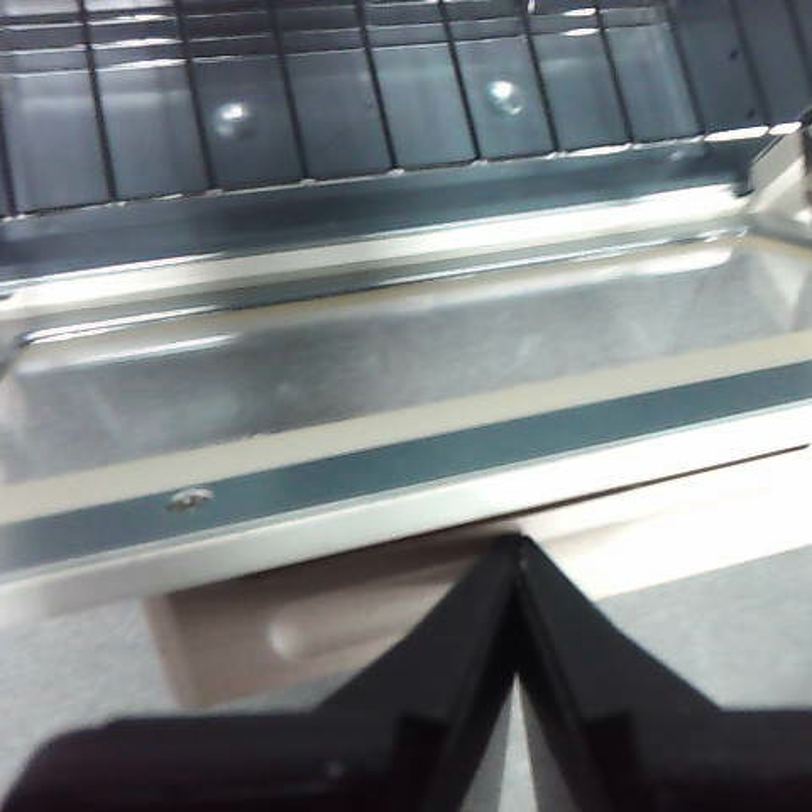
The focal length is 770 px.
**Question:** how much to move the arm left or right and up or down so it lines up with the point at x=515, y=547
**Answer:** left by 0.001 metres; up by 0.006 metres

